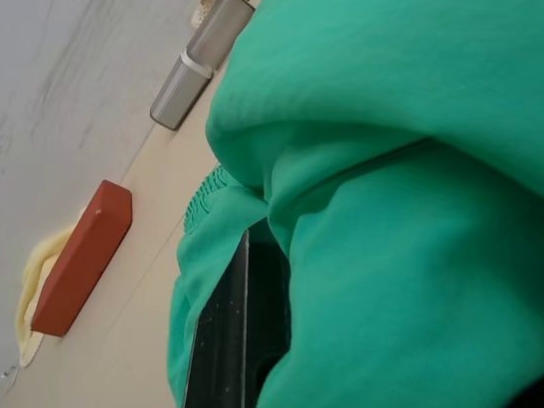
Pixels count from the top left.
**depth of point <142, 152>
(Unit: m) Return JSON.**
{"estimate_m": 0.729}

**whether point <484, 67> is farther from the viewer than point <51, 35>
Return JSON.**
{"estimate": false}

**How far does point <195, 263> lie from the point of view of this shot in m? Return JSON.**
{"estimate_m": 0.120}

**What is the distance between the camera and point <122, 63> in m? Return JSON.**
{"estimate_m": 0.676}

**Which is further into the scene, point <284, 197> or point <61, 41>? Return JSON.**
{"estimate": "point <61, 41>"}

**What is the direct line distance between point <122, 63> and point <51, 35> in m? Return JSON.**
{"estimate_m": 0.118}

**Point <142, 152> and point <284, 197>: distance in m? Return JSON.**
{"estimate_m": 0.715}

